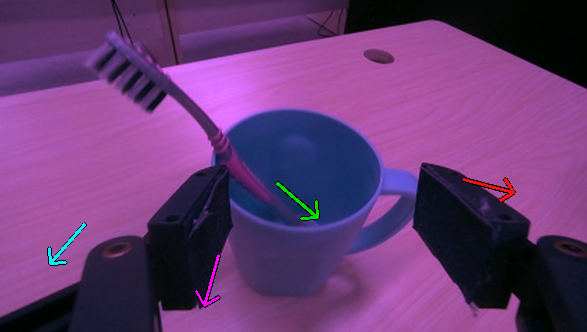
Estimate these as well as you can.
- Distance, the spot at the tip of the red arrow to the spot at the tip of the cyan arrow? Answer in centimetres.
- Somewhere around 39.7 cm.
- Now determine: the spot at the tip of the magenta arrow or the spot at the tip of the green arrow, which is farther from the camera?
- That's the spot at the tip of the green arrow.
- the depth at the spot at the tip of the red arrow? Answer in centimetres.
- 29.6 cm, roughly.
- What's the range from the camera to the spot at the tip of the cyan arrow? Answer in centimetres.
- It's roughly 20.5 cm from the lens.
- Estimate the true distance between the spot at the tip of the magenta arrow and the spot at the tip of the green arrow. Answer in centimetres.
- It's about 9.9 cm.
